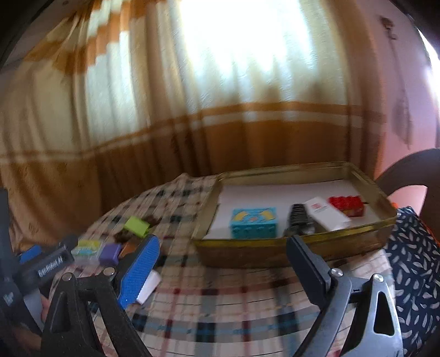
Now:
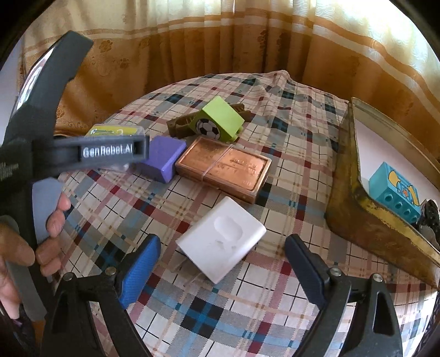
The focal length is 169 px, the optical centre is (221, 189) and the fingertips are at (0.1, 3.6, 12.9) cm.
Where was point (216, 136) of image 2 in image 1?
[135, 238]
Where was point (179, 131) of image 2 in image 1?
[119, 239]
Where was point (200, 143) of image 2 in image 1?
[129, 243]
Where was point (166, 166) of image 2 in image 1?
[114, 257]
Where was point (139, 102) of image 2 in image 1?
[96, 224]
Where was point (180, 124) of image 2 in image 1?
[119, 235]
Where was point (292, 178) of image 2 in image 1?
[180, 247]
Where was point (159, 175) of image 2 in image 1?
[112, 263]
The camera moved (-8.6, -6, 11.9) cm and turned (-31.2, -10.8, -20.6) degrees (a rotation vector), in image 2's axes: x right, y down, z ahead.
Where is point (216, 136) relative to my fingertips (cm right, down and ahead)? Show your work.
Match in image 1: (135, 238)
Lens distortion: too large to triangulate
Depth by eye ≈ 15.1 cm
Right of the camera ≈ -0.5 cm
Down from the camera ≈ -4.9 cm
From the fingertips = (right, down, depth) - fingertips = (-0.5, -4.9, 15.1) - (0.1, 3.6, 12.9) = (-0.6, -8.5, 2.2) cm
Between the fingers? no
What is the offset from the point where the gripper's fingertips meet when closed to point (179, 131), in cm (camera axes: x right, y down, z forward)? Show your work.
Match in image 1: (119, 239)
Lens distortion: too large to triangulate
Depth by eye ≈ 17.3 cm
Right of the camera ≈ -4.6 cm
Down from the camera ≈ -6.3 cm
From the fingertips = (right, down, depth) - fingertips = (-4.6, -6.3, 17.3) - (0.1, 3.6, 12.9) = (-4.7, -9.9, 4.4) cm
Between the fingers? no
